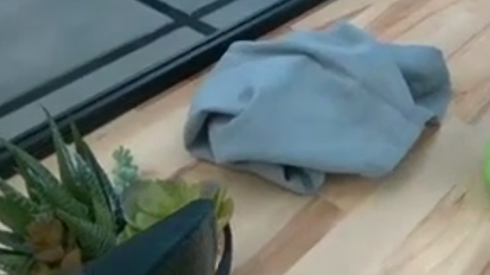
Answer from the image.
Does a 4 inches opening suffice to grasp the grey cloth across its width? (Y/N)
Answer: N
